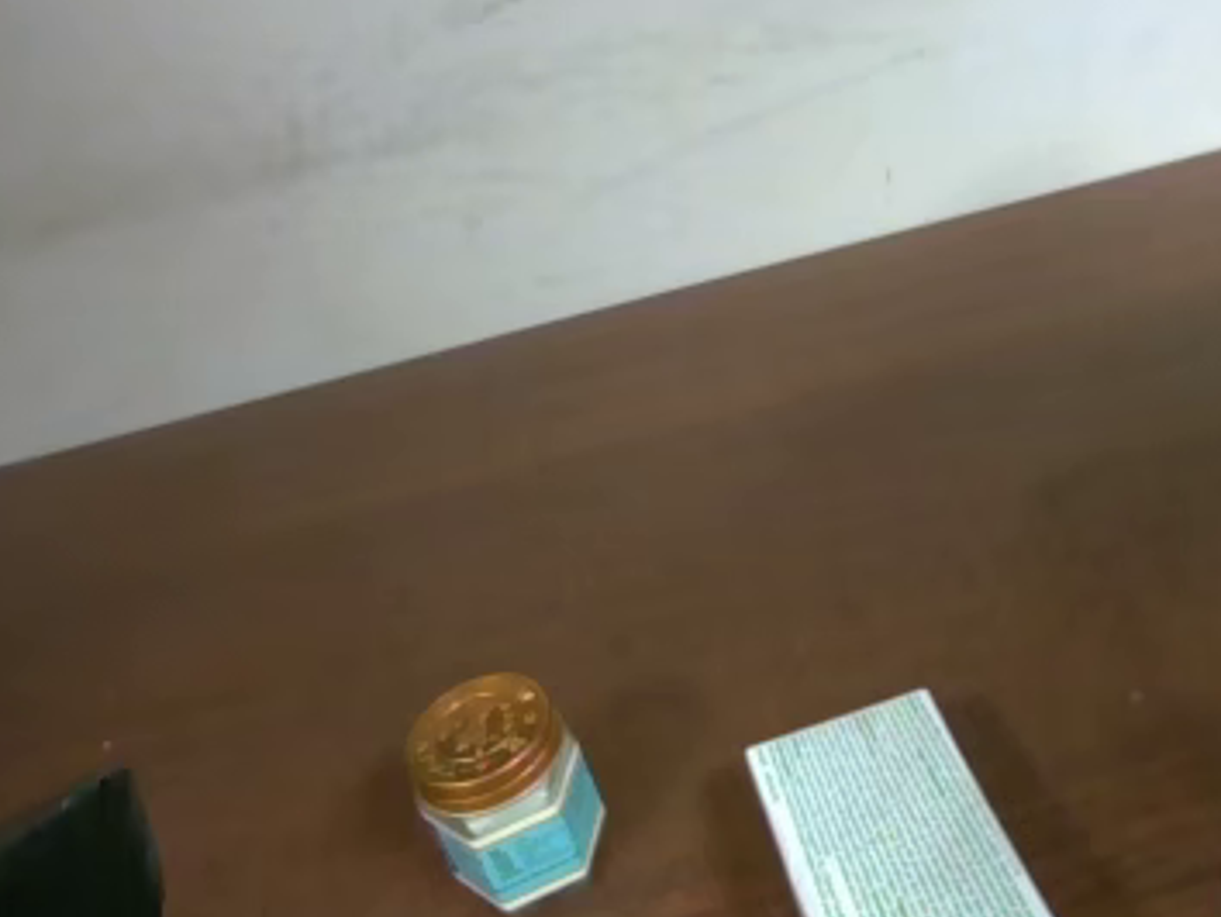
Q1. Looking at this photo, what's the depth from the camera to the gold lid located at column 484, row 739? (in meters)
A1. approximately 0.283 m

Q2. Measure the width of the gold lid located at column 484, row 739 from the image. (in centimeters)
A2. approximately 3.8 cm

